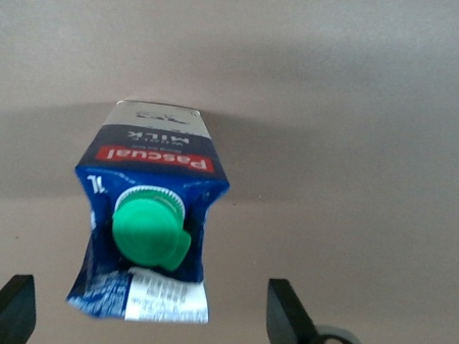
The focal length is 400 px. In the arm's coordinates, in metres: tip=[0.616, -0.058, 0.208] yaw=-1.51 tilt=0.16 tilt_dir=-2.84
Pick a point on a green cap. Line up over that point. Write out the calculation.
Green cap: at (149, 235)
Spot straight below the gripper: (152, 284)
Offset right in the image ~ 0.000 m
Offset up in the image ~ 0.025 m
Image right, in the arm's axes = (cos(yaw), sin(yaw)) = (cos(-1.51), sin(-1.51)) = (0.061, -0.998)
Image up, in the arm's axes = (-sin(yaw), cos(yaw)) = (0.998, 0.061)
Move = offset right * image right + offset up * image up = 0.000 * (0.061, -0.998) + 0.025 * (0.998, 0.061) = (0.025, 0.002) m
Target = tip + move = (0.616, -0.058) + (0.025, 0.002) = (0.641, -0.056) m
Distance to move = sqrt(0.025**2 + 0.002**2) = 0.025 m
Lined up to begin with (within 0.02 m)? 0.025 >= 0.02, so no
